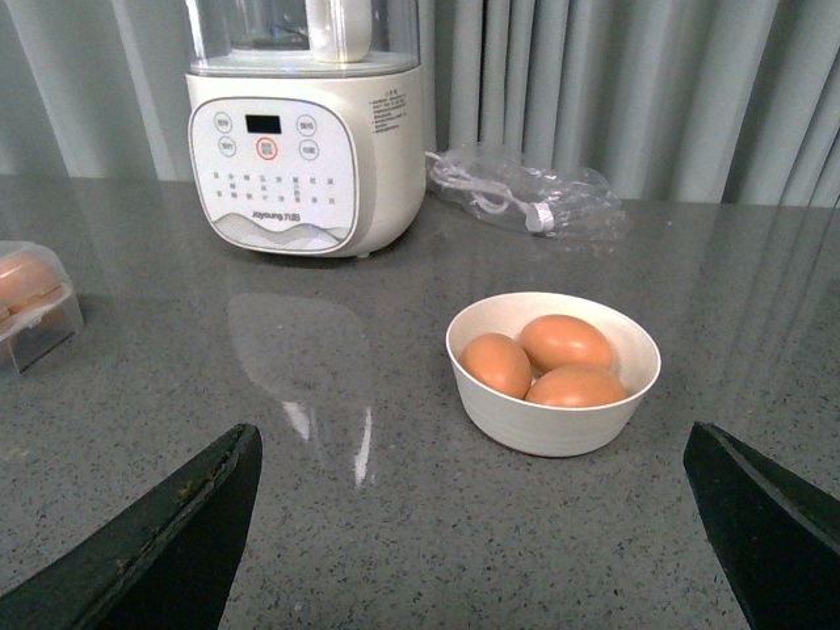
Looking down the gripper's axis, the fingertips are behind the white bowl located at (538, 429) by 12.5 cm.
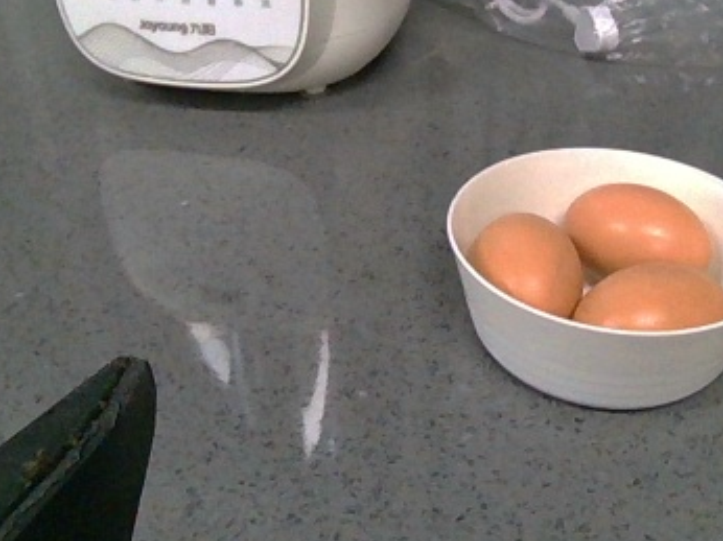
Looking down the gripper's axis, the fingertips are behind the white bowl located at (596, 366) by 12.5 cm.
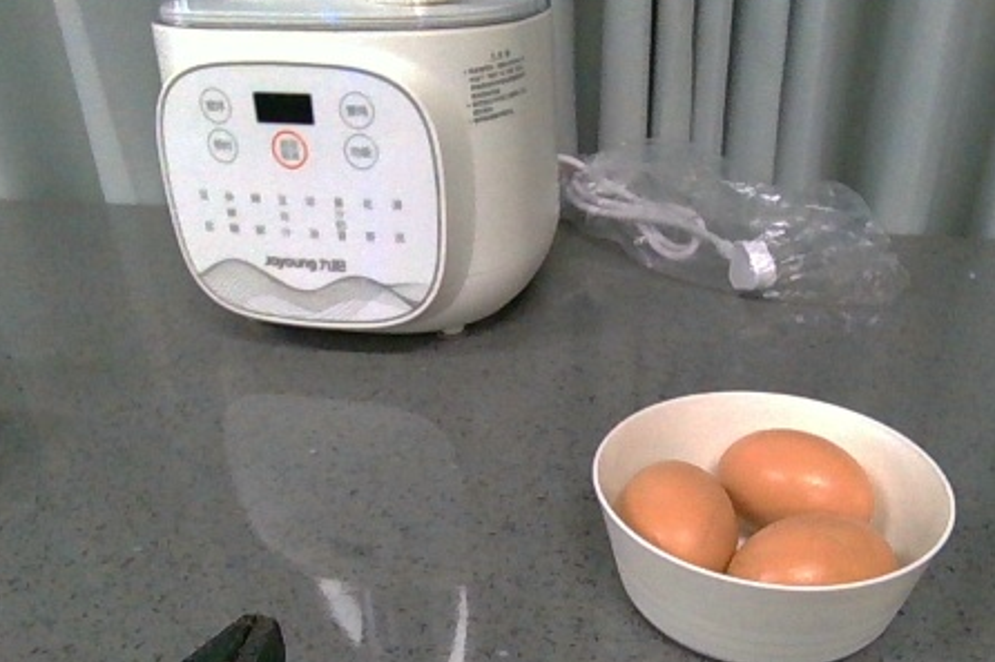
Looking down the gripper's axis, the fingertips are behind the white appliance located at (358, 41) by 36.3 cm.
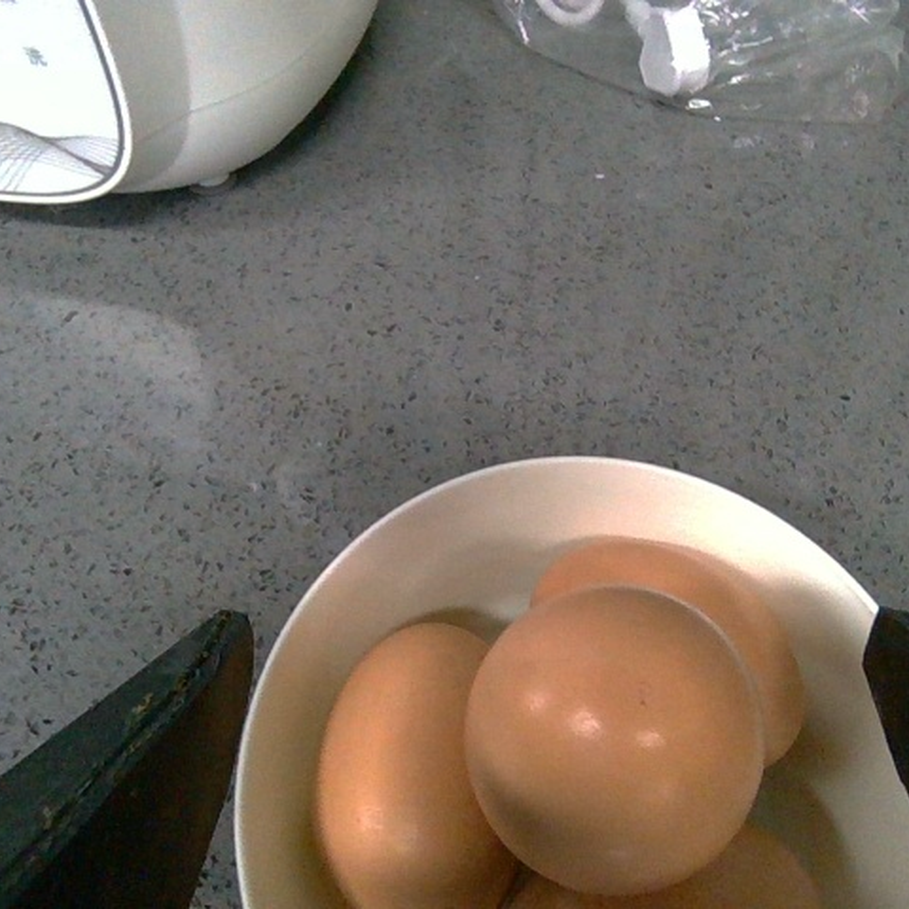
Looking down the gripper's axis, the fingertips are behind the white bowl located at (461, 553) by 5.0 cm.
